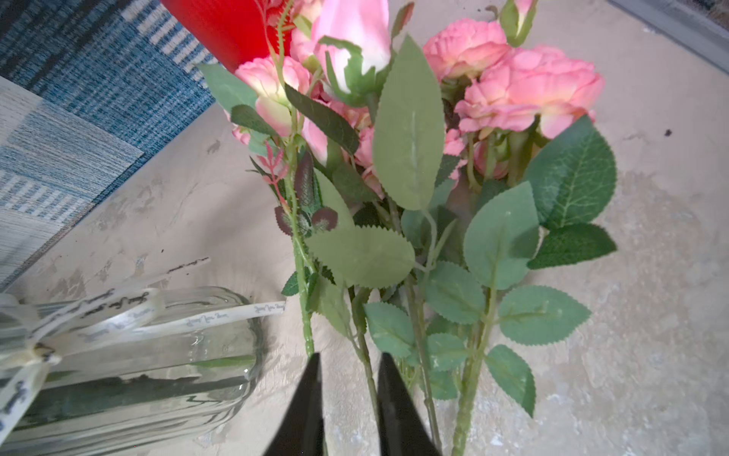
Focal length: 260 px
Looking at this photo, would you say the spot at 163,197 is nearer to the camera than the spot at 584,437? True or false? False
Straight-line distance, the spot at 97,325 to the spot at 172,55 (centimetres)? 33.6
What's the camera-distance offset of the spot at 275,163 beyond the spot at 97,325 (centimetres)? 5.4
